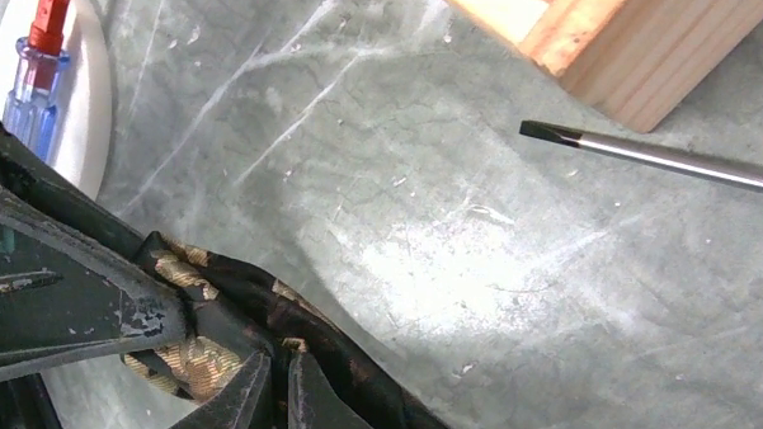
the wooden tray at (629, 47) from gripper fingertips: 0.11 m
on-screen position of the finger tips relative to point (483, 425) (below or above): above
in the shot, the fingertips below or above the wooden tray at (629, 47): below
